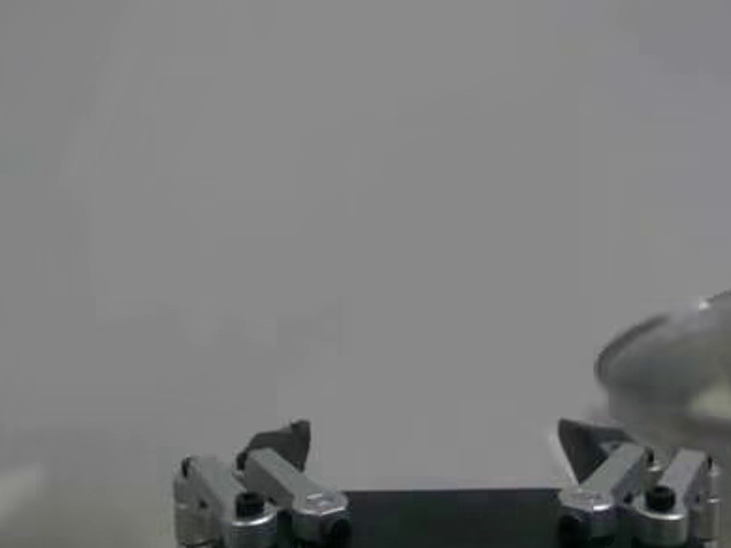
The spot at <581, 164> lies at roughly 23.7 inches from the camera.
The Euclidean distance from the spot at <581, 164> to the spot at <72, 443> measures 22.9 inches.
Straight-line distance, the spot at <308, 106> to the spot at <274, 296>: 7.5 inches.
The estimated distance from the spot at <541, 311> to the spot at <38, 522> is 21.8 inches.
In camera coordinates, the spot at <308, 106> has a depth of 24.1 inches.
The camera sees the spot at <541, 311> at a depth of 24.1 inches.
